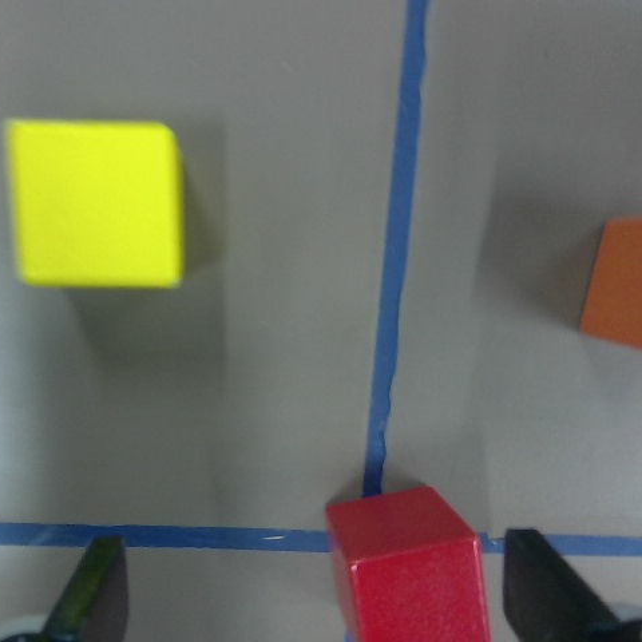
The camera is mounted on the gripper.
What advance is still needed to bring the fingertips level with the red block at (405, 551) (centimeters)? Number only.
5.8
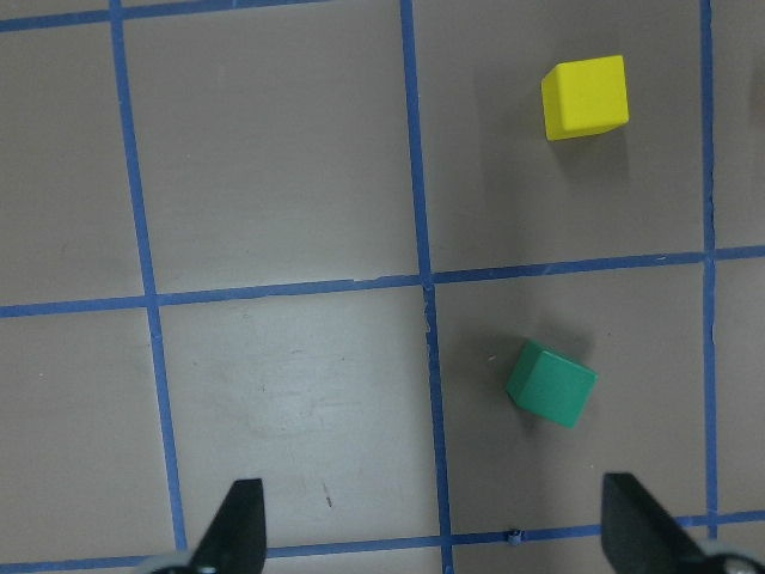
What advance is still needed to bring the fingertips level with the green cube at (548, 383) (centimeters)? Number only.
27.4
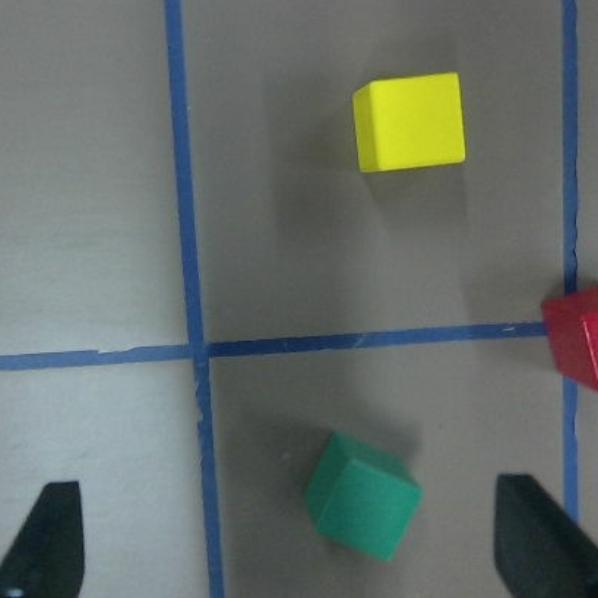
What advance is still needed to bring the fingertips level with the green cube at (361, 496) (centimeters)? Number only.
22.5
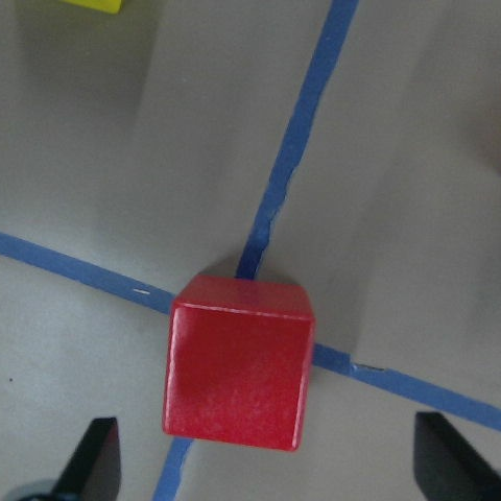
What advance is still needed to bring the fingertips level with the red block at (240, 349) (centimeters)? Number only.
0.6
